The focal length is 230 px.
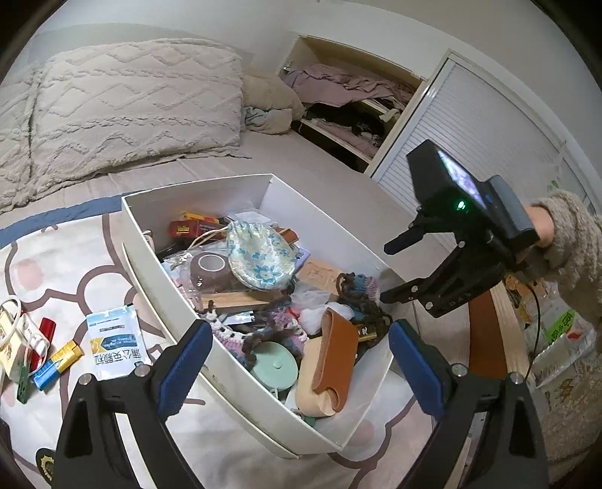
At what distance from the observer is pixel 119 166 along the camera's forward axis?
0.383 m

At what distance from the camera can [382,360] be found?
213mm

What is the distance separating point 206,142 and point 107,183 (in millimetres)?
316

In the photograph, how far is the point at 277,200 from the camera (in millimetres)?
398

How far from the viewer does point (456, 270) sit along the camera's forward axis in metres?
0.177

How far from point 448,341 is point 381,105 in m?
1.034

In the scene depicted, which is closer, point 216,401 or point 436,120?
point 216,401

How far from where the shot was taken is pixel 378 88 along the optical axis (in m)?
0.882

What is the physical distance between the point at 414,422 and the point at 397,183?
99.0 centimetres

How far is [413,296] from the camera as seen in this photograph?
0.704 feet

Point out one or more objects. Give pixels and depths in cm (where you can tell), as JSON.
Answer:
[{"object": "brown leather case", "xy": [339, 350], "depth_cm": 21.7}, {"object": "white box", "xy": [196, 188], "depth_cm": 27.7}, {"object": "mint tin", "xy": [275, 369], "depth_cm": 19.2}, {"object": "floral pouch", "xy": [260, 256], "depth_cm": 25.5}, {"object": "crocheted pouch", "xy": [358, 290], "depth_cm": 30.1}, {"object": "open closet shelf", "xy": [351, 106]}]

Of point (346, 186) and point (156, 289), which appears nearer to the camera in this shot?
point (156, 289)

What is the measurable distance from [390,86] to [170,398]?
1.363 meters

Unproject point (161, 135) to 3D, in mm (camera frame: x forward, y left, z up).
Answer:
(447, 344, 311)

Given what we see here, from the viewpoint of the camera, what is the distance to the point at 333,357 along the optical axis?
20.7 centimetres

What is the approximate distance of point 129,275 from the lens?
0.240m

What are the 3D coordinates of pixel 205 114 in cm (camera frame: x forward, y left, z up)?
(53.4, 26.9, 41.5)

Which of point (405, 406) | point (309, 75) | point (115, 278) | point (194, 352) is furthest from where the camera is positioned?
point (309, 75)
